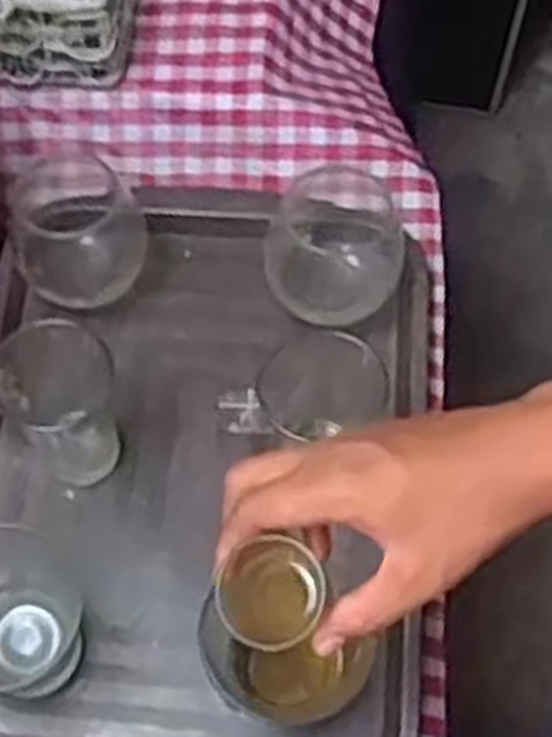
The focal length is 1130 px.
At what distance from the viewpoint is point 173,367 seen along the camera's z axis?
77.9 cm

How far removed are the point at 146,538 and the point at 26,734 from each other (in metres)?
0.145

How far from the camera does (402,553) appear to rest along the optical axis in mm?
463

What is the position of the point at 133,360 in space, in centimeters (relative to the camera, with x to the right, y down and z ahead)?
(-9.9, -0.6, 78.0)

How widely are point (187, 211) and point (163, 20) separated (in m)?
0.152

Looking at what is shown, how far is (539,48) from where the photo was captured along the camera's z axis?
5.605 feet

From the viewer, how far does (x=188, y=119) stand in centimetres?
82.5

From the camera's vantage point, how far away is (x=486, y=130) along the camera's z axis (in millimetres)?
1686

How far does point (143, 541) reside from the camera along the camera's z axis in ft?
2.415

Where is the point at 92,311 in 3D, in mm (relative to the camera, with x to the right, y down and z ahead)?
(-130, -40, 794)

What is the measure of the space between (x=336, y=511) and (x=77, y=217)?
42.4cm

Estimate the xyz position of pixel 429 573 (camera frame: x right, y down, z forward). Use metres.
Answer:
(0.062, 0.084, 0.465)

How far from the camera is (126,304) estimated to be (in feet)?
2.623

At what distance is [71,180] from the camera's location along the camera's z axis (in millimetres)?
817

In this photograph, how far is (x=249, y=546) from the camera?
0.484 meters

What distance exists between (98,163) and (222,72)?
0.369 ft

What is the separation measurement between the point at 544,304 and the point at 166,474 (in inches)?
37.69

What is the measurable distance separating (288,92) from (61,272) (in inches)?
8.35
